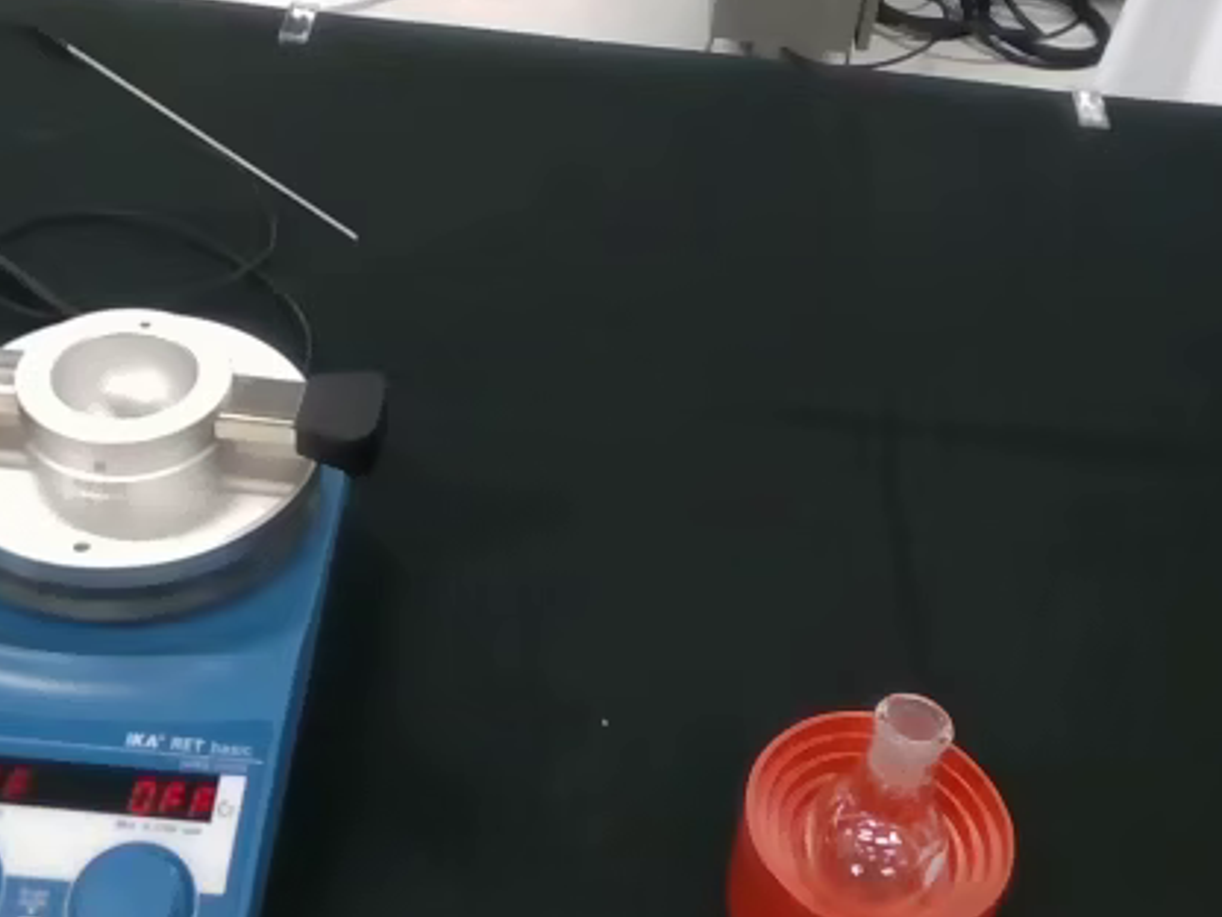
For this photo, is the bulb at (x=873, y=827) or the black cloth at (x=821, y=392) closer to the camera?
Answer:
bulb
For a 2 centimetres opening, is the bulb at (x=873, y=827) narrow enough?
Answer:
no
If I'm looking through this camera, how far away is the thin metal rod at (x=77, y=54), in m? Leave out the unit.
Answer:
1.057
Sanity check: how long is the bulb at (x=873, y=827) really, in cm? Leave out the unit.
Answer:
6.8
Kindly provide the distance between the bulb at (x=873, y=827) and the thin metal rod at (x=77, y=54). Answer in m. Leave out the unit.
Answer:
0.684
